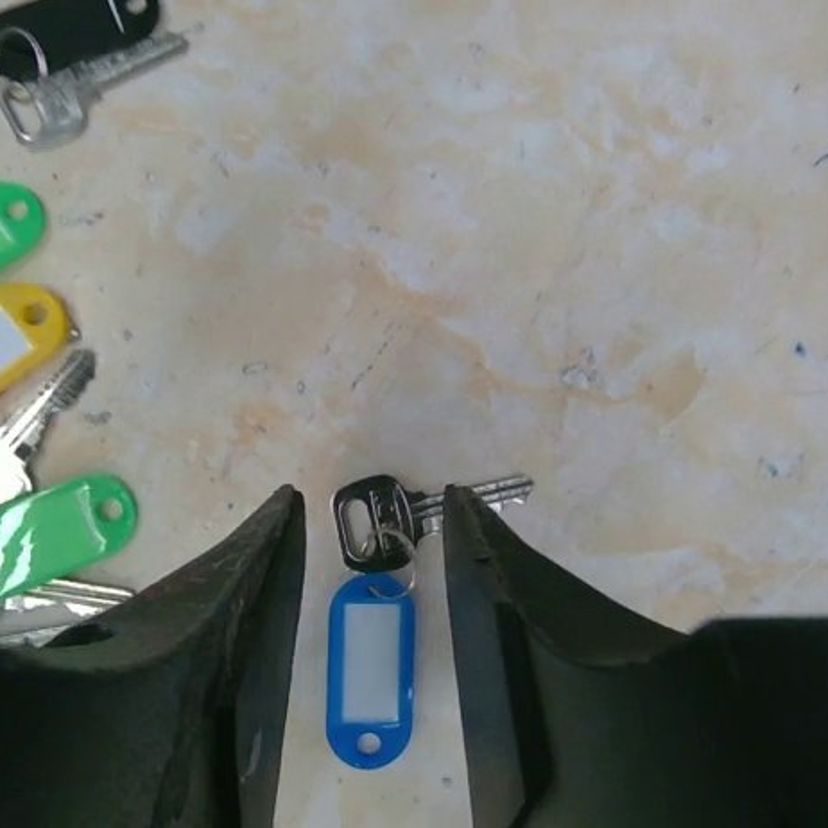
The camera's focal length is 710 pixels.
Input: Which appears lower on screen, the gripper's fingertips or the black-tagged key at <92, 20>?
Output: the gripper's fingertips
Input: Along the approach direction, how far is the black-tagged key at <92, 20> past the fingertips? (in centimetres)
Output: approx. 12.1 cm
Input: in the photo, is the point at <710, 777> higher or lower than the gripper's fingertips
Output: lower
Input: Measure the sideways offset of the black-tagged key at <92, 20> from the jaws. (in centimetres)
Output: 7.8 cm left
